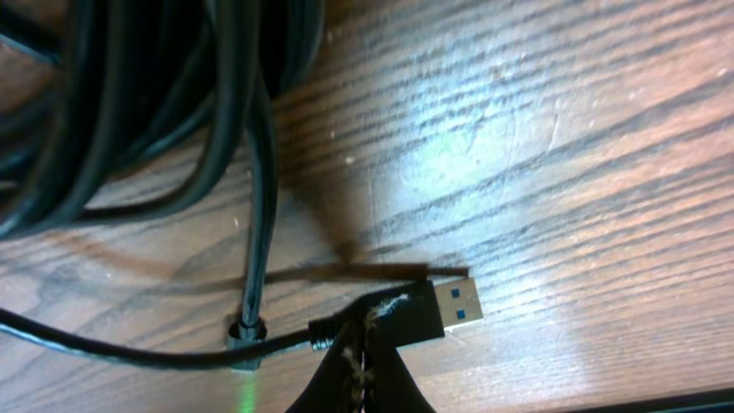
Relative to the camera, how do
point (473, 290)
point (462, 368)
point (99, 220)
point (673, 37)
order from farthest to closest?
point (462, 368) → point (473, 290) → point (99, 220) → point (673, 37)

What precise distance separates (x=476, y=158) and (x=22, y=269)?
0.394 feet

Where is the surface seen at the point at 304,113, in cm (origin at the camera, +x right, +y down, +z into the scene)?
(-1.2, -1.8, 6.9)

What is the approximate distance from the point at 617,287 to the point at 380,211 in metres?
0.083

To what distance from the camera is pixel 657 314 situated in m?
0.129

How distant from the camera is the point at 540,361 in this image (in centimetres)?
15.4

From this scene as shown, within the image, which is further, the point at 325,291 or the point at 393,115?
the point at 325,291

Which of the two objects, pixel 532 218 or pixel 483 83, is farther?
pixel 532 218

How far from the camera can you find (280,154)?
76 mm

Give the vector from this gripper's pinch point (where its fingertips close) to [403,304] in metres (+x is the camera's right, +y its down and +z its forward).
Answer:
(0.011, -0.006, 0.011)

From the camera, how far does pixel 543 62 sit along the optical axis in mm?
64

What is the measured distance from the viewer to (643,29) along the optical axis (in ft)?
0.198

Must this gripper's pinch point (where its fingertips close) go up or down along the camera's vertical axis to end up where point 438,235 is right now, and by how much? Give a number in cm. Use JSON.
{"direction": "up", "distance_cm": 2.7}

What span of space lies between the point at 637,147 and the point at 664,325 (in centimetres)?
9.6

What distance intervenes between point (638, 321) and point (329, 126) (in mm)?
133

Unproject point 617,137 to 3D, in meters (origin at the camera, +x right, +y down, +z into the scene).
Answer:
(0.051, -0.014, 0.075)

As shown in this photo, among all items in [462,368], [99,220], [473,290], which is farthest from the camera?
[462,368]

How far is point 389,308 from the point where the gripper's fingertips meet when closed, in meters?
0.014

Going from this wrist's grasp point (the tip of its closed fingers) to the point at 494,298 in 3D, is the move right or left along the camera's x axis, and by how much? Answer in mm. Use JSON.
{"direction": "right", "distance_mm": 41}

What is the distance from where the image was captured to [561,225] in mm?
94

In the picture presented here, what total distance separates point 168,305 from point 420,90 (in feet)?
0.327

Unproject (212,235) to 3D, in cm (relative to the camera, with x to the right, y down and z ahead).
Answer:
(-3.9, 0.7, 9.2)

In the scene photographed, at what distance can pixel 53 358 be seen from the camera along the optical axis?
13.7 cm

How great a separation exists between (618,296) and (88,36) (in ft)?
0.488

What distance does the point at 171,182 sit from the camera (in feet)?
0.262

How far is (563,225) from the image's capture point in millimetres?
94

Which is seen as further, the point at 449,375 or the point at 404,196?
the point at 449,375
